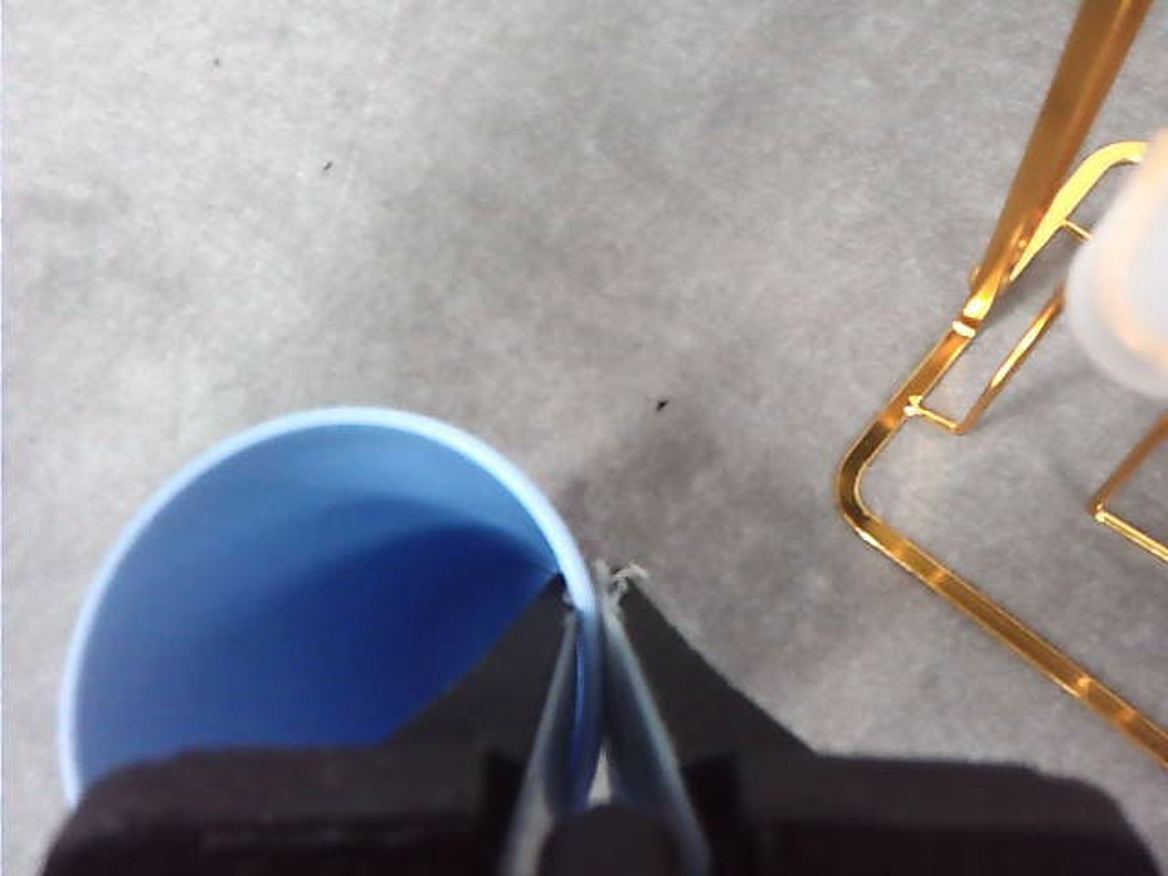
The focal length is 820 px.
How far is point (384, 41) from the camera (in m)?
0.29
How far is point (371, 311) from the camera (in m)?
0.26
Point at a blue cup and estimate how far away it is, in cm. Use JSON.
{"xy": [342, 555], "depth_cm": 16.4}
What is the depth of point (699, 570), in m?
0.22
